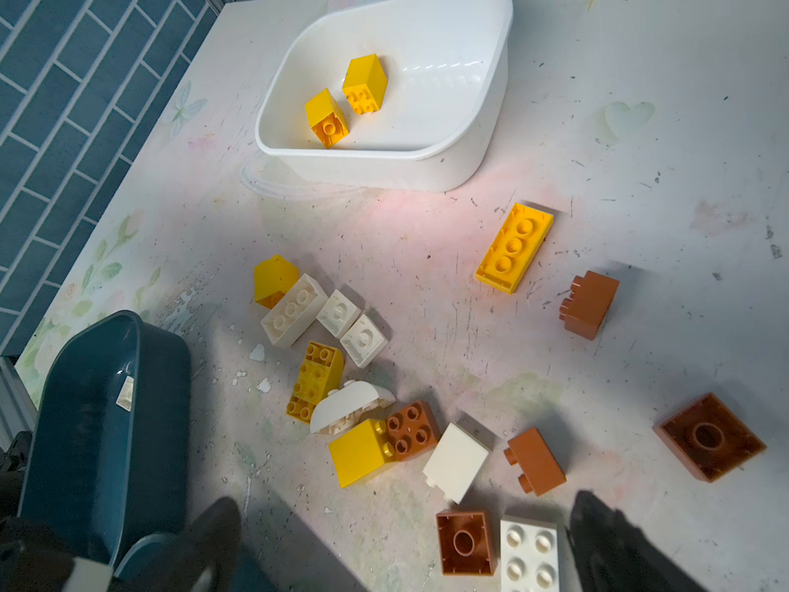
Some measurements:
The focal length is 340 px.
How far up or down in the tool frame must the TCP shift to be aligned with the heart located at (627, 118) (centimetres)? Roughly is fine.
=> up 10
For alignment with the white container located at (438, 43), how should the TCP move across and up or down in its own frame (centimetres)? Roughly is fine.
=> right 5 and up 16
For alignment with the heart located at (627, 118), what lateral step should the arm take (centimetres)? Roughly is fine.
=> right 19
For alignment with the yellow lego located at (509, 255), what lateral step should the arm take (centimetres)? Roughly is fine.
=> right 9
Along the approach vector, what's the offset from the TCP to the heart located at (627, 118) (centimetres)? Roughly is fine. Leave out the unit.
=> 24
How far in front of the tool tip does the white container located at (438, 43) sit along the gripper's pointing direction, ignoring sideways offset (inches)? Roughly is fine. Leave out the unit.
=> 14
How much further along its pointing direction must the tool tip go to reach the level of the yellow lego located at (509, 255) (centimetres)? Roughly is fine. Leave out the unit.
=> 20
